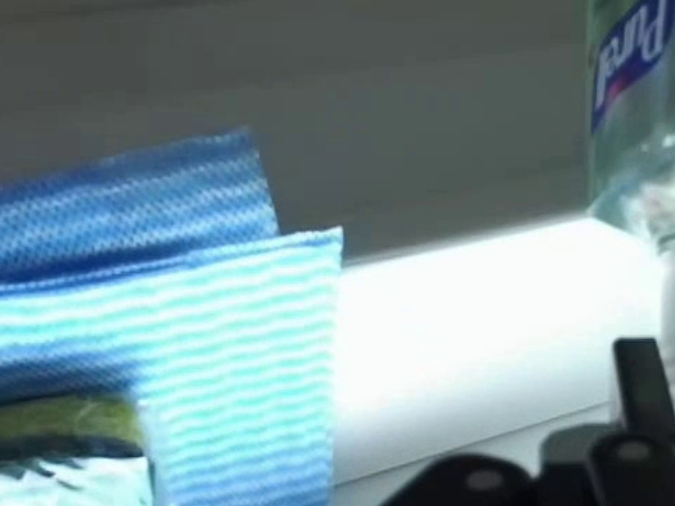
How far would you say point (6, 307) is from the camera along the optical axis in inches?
9.41

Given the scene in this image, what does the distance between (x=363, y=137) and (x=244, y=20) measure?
9.1 centimetres

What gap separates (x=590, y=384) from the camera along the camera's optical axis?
34.9 centimetres

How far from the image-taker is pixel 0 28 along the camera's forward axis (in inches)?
14.66

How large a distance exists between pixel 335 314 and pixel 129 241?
0.062 meters

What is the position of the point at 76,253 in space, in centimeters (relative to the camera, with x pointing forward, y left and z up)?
(23.9, 5.5, 0.0)

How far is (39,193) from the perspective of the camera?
0.766ft

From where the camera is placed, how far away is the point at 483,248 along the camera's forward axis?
28.5 cm

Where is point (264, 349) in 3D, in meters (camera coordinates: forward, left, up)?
(0.278, 0.018, -0.025)

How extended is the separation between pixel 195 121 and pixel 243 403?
0.094m

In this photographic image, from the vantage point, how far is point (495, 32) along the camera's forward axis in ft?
1.217

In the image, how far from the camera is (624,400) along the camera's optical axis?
14.1cm

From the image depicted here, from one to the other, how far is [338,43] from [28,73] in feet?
0.323

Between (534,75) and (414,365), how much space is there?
11.0 cm

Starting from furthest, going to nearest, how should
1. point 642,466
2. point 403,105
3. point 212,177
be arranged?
point 403,105, point 212,177, point 642,466

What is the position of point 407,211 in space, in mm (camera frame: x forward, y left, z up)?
(289, -20, 12)

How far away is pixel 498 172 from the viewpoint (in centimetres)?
30.2

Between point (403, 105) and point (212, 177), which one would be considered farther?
point (403, 105)

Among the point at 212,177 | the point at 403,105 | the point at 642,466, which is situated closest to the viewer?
the point at 642,466

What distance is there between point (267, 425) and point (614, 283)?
0.114 metres

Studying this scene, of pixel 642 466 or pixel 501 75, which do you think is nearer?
pixel 642 466

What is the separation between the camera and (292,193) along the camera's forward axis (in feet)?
0.984
